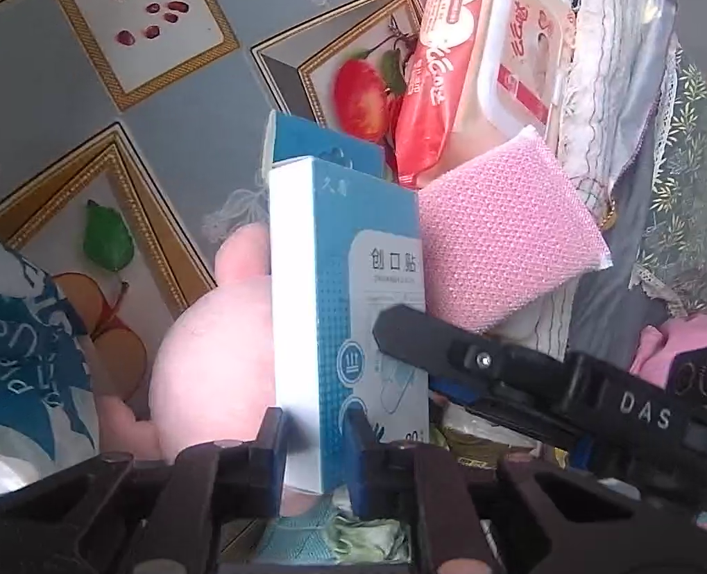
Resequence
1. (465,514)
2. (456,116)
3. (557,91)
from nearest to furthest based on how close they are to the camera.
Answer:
(465,514)
(456,116)
(557,91)

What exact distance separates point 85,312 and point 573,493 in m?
0.19

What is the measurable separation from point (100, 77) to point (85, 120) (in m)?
0.02

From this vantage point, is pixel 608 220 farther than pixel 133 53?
Yes

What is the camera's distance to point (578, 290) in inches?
14.49

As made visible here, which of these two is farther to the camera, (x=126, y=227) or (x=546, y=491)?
(x=126, y=227)

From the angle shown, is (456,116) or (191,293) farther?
(456,116)

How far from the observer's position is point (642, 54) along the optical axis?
377 millimetres

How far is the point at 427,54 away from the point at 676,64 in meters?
0.40

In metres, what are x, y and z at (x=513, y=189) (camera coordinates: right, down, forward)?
(0.081, -0.049, 0.248)

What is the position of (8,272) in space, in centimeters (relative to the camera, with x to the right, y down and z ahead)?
(-10.3, -0.5, 13.0)

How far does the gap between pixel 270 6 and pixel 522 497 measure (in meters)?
0.24

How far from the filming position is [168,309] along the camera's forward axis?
0.21 meters

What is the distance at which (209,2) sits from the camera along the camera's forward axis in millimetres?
205

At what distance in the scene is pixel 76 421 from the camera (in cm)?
14.4

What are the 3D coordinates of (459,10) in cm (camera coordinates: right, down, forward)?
(6.3, -15.7, 26.0)

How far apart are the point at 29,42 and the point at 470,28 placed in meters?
0.22

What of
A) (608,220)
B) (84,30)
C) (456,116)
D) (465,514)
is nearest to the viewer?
(465,514)

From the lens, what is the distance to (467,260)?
0.25m

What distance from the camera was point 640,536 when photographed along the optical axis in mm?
63

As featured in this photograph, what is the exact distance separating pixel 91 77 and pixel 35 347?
0.369 ft

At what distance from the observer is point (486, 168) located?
0.25 meters

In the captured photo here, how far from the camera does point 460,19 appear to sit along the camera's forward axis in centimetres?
25.9
